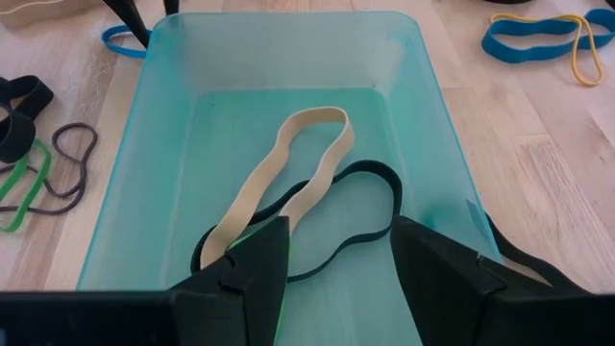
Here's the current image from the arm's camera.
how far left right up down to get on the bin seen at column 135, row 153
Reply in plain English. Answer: 10.9 centimetres to the left and 0.6 centimetres up, roughly.
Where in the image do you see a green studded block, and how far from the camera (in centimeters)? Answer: I don't see any green studded block in this image.
